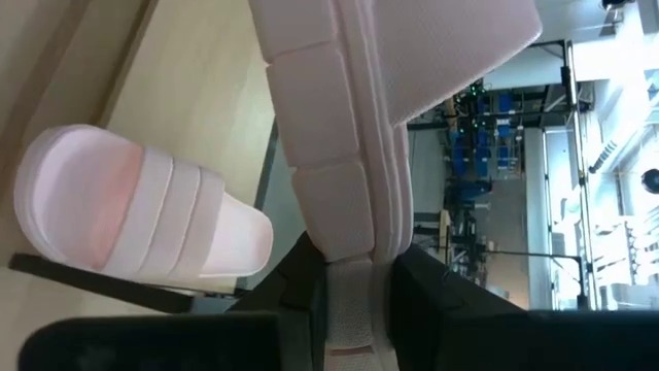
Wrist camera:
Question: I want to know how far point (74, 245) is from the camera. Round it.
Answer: About 21cm from the camera.

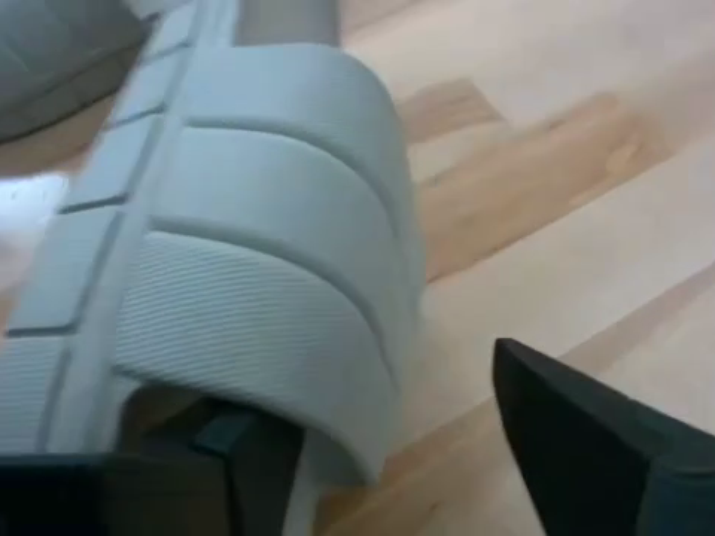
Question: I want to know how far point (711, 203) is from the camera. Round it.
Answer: About 19cm from the camera.

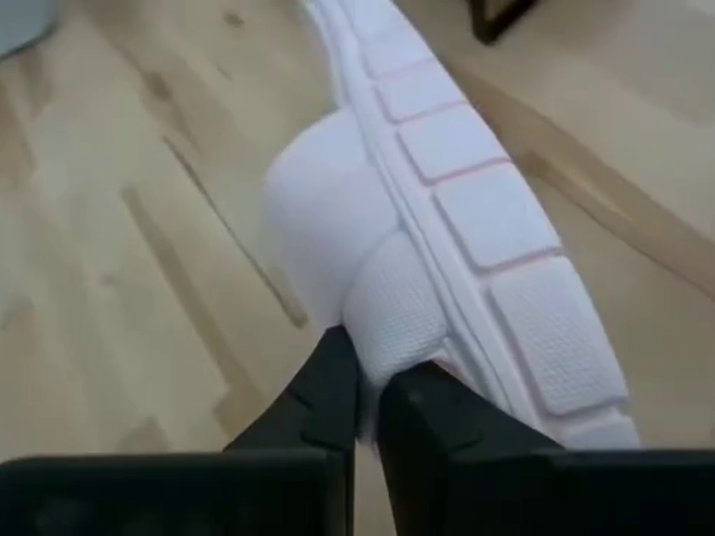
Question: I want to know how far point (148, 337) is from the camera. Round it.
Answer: About 25cm from the camera.

